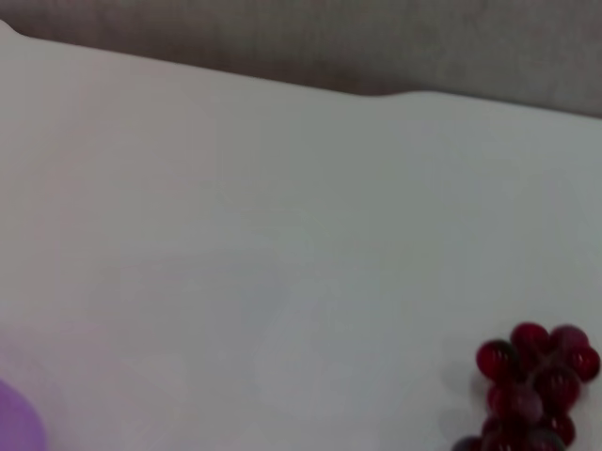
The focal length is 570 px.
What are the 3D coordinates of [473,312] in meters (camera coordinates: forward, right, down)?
(0.306, 0.089, 0.046)

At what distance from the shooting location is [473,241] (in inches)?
13.56

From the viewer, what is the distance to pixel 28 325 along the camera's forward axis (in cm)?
29.0

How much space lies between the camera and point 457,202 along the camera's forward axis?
0.369 metres

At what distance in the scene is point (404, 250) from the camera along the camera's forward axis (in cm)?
33.7

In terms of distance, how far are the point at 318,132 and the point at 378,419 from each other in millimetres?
224

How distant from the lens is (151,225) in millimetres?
343

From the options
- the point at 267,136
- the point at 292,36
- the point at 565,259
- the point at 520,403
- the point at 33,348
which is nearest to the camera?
the point at 520,403

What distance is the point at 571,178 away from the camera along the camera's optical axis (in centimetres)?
39.0

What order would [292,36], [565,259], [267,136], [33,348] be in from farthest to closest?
[292,36]
[267,136]
[565,259]
[33,348]

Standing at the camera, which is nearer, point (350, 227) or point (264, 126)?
point (350, 227)

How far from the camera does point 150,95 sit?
44.5 centimetres

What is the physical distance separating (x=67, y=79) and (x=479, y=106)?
326 millimetres

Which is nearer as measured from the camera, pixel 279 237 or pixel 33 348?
pixel 33 348

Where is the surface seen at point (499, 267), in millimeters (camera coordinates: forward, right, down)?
(330, 110, 23)

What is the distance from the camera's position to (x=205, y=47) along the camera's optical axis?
50.7cm

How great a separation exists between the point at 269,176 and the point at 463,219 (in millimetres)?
129

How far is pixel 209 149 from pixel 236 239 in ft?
0.296

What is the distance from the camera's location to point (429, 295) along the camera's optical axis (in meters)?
0.313

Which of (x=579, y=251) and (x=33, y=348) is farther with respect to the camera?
(x=579, y=251)

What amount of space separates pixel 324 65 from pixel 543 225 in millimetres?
232

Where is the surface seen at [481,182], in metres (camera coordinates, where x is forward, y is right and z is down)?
(0.384, 0.117, -0.030)

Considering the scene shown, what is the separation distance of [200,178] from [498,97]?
0.255m
